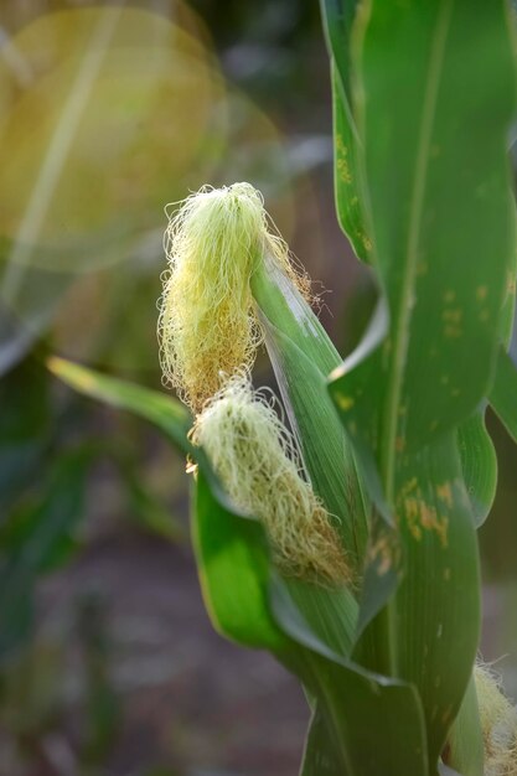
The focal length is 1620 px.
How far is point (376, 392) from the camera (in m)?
0.62
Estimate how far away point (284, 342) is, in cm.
69.5
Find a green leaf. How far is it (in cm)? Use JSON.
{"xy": [349, 179], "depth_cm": 72.9}
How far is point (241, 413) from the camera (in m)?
0.67
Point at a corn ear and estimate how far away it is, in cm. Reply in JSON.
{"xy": [311, 399], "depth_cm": 69.1}
